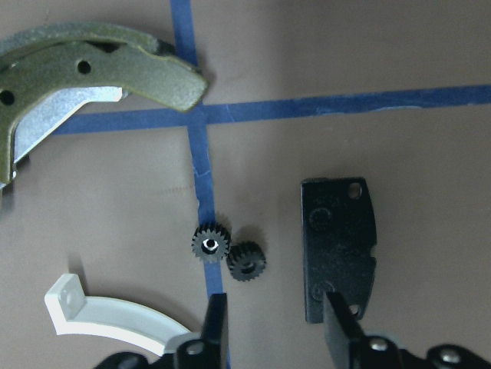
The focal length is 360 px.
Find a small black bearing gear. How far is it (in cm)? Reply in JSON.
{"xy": [246, 259], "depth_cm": 20.2}
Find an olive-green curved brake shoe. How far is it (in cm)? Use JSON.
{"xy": [58, 68], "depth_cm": 16.6}
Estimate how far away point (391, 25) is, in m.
0.177
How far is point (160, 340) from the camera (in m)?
0.206
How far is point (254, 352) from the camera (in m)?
0.232
